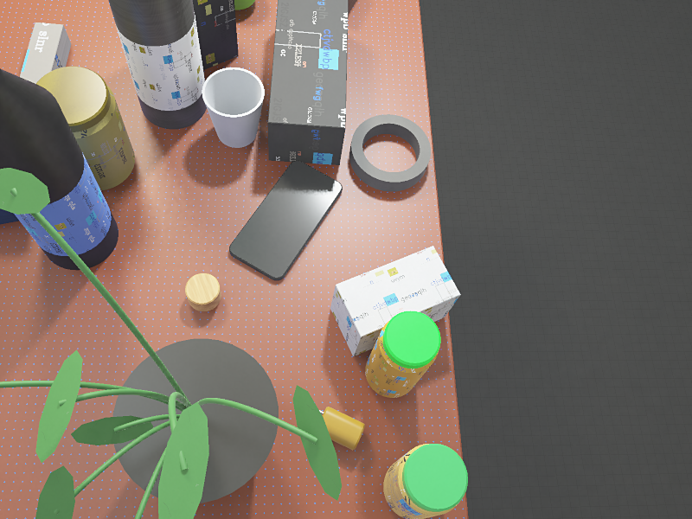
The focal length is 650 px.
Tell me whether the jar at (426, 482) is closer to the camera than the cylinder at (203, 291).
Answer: yes
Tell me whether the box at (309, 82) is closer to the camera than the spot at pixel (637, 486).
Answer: yes
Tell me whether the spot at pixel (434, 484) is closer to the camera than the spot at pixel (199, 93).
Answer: yes
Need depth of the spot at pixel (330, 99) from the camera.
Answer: about 80.1 centimeters
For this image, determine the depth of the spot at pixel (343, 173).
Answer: about 85.8 centimeters
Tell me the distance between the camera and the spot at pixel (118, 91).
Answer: about 87.7 centimeters
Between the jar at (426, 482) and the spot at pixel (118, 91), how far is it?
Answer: about 63.8 centimeters
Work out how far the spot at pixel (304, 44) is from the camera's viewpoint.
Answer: about 83.3 centimeters
